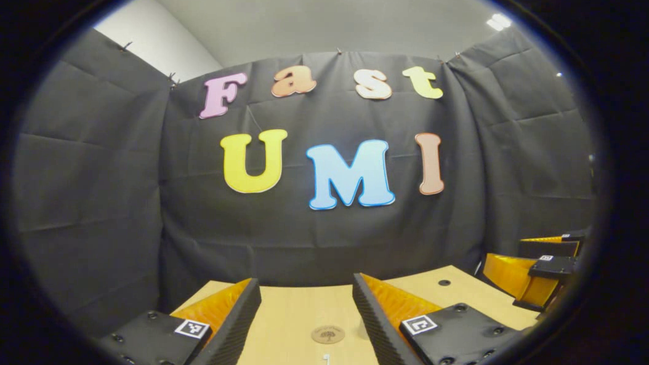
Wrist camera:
By how much does the camera's distance to the spot at pixel (157, 212) exceed its distance to the wooden desktop at (293, 313) in millimeters? Answer: Taking the wooden desktop at (293, 313) as the reference, the spot at pixel (157, 212) is farther away by 215 mm.
Can you tell me which is farther away, the round brown coaster at (327, 333) or the spot at pixel (218, 165)? Answer: In this photo, of the round brown coaster at (327, 333) and the spot at pixel (218, 165), the more distant one is the spot at pixel (218, 165).
What distance separates the spot at pixel (328, 169) from the camera in millimeters? Answer: From the lens, the spot at pixel (328, 169) is about 644 mm away.
